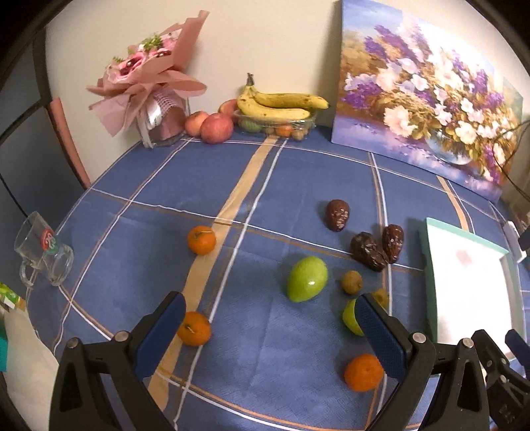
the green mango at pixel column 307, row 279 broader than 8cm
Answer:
No.
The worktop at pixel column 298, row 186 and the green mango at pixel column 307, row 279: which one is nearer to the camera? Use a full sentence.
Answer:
In the comparison between the worktop at pixel column 298, row 186 and the green mango at pixel column 307, row 279, the closer to the camera is the green mango.
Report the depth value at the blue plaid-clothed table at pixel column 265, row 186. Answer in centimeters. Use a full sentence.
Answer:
The image puts the blue plaid-clothed table at pixel column 265, row 186 at a depth of 33.4cm.
